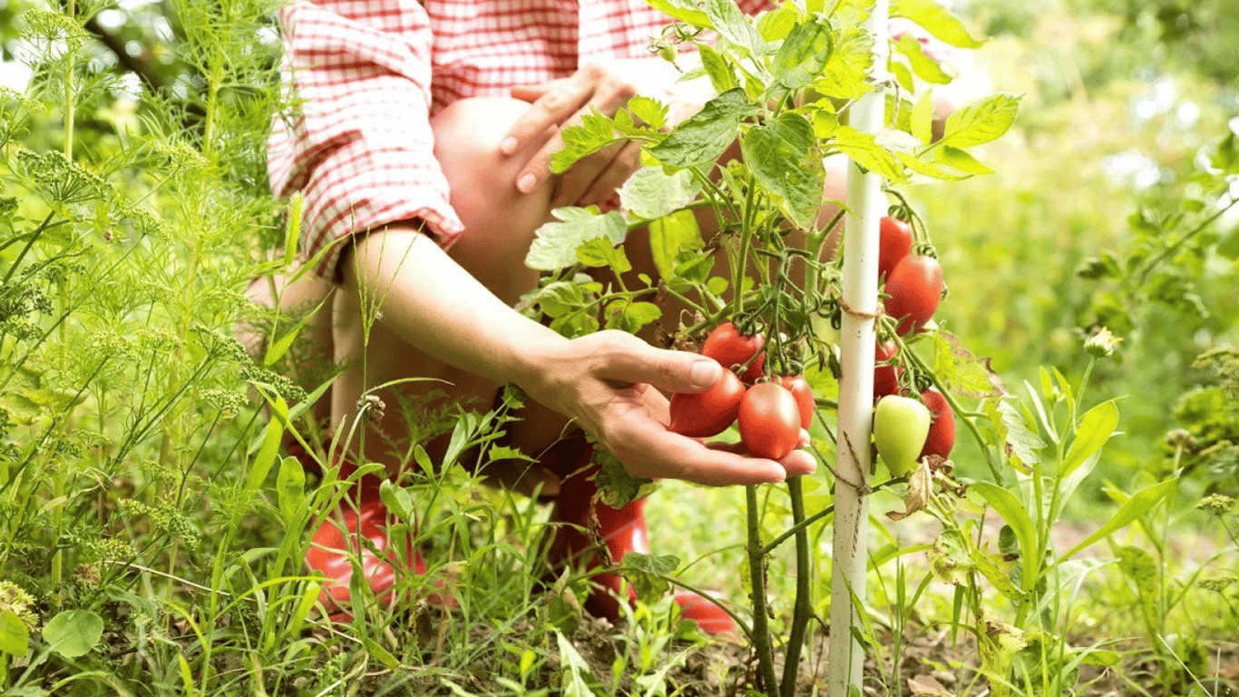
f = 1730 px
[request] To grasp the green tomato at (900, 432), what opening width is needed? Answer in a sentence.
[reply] The estimated width of the green tomato at (900, 432) is 35 mm.
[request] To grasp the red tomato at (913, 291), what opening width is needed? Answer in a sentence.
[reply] The estimated width of the red tomato at (913, 291) is 38 mm.
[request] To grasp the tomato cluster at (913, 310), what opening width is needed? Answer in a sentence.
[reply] The estimated width of the tomato cluster at (913, 310) is 48 mm.
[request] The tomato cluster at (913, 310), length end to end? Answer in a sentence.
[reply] The span of the tomato cluster at (913, 310) along its longest direction is 166 mm.
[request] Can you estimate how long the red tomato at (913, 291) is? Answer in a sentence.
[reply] The object referred to as the red tomato at (913, 291) is roughly 53 mm long.
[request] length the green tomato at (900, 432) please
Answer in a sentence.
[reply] The span of the green tomato at (900, 432) along its longest direction is 50 mm.
